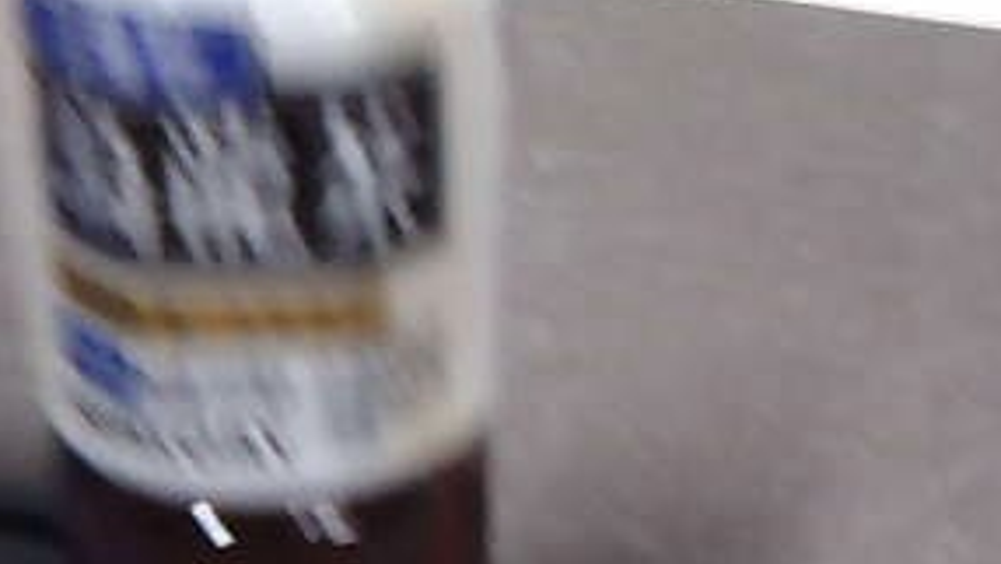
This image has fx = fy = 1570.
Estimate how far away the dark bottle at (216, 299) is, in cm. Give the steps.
Actual span ≈ 6.0 cm
Edges: (30, 321), (499, 267)
Span in pixels = √((499 − 30)² + (321 − 267)²) = 472 px
Depth = focal length × actual span / span in pixels = 1570 × 6.0 / 472 = 20.0 cm
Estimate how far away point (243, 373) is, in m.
0.20
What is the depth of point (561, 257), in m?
0.48
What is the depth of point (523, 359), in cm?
43.1
